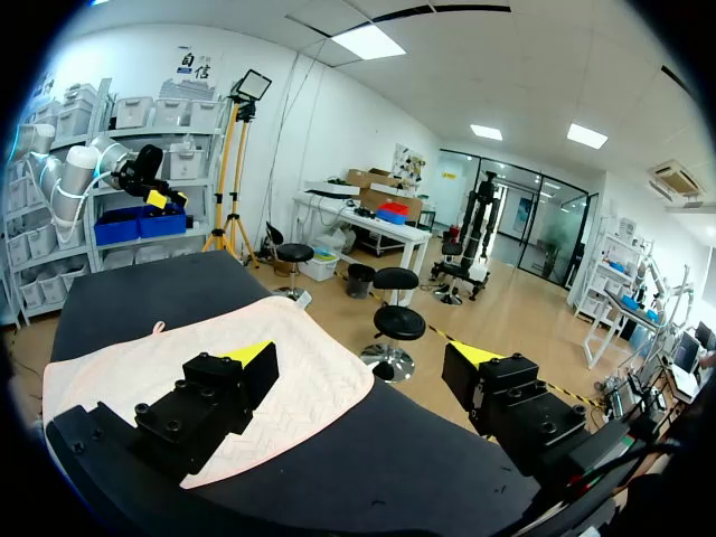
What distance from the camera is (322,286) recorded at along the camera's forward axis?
2161 mm

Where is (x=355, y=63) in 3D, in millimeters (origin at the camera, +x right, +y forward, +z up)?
(-91, 1857, 2207)

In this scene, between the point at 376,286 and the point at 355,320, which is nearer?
the point at 376,286

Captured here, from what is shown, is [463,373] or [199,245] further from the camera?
[199,245]

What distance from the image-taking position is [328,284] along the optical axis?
2.226 m

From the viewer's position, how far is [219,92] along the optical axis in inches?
51.45

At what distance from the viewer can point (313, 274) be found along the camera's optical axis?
2.196 m

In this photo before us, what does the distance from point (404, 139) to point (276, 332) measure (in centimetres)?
368.1

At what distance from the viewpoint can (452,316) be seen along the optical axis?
2.105 m

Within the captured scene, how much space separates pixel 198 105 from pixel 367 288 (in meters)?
2.159

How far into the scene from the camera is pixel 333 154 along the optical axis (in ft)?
8.476

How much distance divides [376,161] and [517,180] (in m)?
2.465

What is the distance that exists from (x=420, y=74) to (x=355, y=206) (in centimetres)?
166.0

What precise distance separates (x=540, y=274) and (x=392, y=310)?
340.9 centimetres

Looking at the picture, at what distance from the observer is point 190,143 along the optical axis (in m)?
1.336

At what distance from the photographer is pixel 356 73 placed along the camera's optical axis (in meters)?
2.097

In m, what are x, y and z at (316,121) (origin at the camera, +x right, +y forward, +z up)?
(-0.525, 2.220, 1.601)

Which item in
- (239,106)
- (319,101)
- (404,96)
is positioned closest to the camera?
(239,106)

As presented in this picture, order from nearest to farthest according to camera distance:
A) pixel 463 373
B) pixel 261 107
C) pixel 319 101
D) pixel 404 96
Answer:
pixel 463 373
pixel 261 107
pixel 319 101
pixel 404 96

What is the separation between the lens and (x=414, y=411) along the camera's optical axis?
35.2 centimetres

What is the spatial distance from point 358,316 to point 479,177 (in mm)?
3426

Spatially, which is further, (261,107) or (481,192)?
(481,192)

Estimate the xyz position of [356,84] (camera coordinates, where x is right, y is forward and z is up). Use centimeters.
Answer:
(-9.0, 230.7, 226.9)
